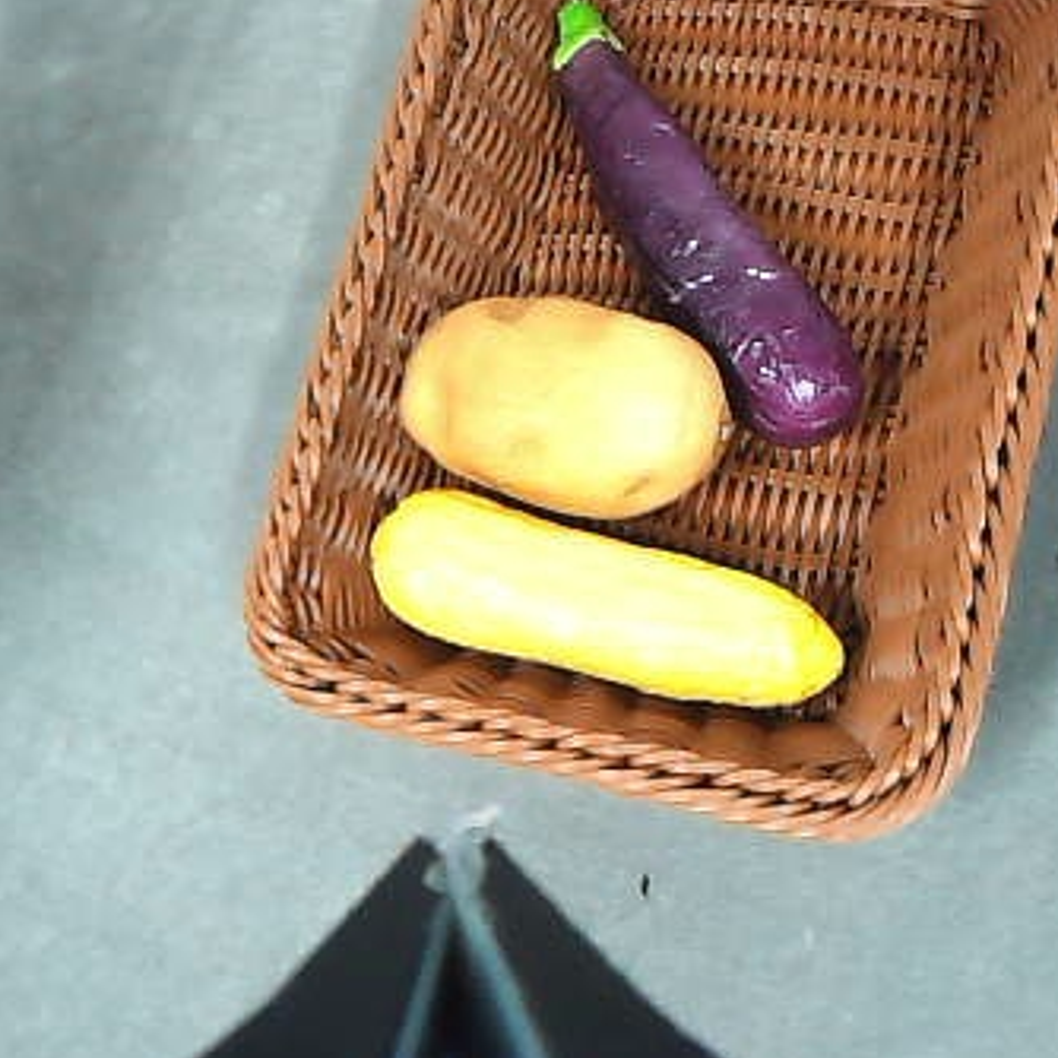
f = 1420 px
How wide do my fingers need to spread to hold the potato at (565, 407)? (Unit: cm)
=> 5.5 cm.
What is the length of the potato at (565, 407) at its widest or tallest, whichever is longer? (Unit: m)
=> 0.091 m.
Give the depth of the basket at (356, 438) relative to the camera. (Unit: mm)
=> 402 mm.
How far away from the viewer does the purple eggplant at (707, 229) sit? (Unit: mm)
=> 396 mm.
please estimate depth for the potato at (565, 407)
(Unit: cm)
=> 37.5 cm.
